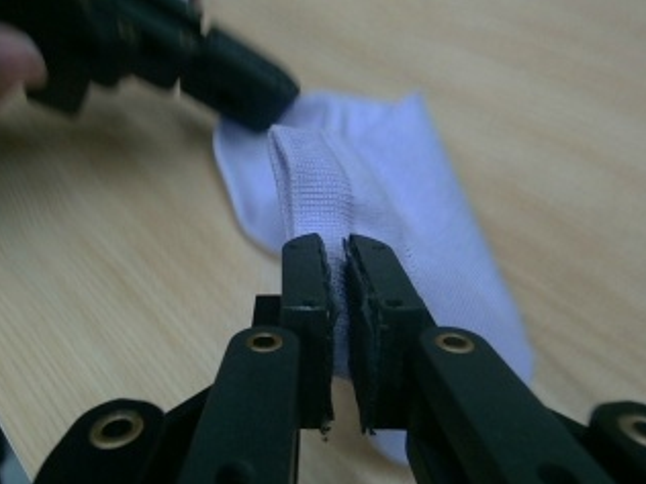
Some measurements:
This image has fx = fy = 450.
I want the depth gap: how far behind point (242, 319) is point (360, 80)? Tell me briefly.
The depth gap between point (242, 319) and the farther point (360, 80) is 6.0 centimetres.
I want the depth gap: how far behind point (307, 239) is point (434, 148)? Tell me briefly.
The depth gap between point (307, 239) and the farther point (434, 148) is 6.3 centimetres.
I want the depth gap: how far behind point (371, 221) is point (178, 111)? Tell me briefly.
The depth gap between point (371, 221) and the farther point (178, 111) is 7.3 centimetres.
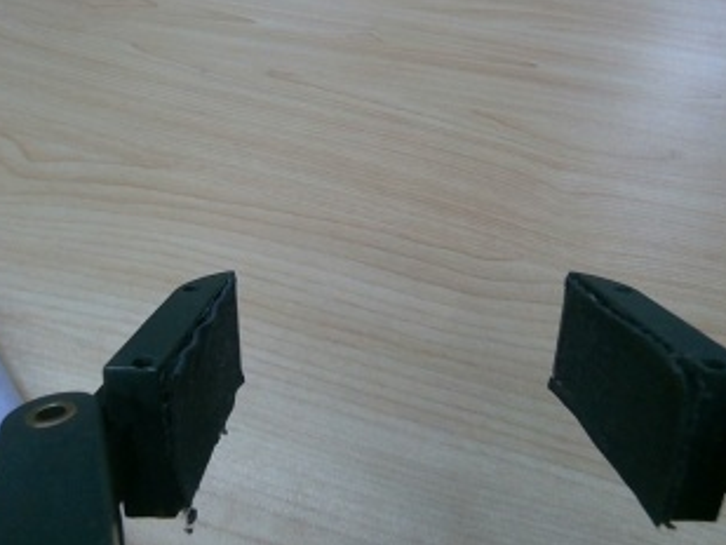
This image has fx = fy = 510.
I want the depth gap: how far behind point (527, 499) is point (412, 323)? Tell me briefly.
The depth gap between point (527, 499) and the farther point (412, 323) is 3.6 centimetres.
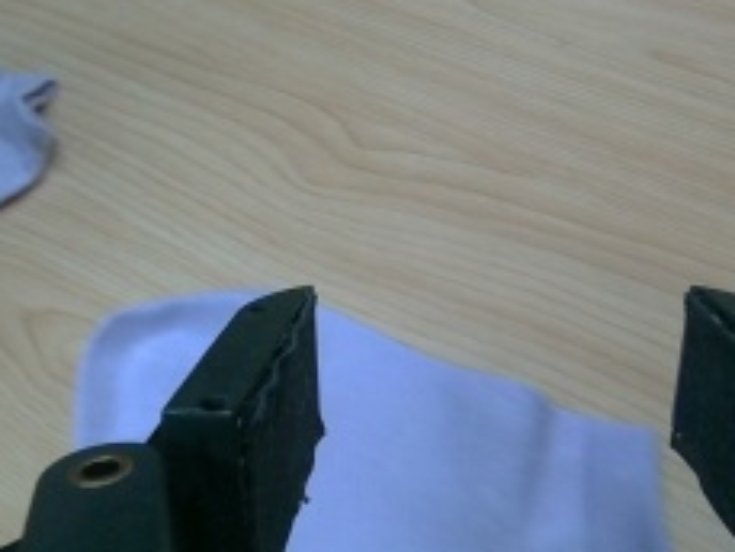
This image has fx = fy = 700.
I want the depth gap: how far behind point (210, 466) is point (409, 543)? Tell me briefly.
The depth gap between point (210, 466) and the farther point (409, 543) is 9.1 centimetres.
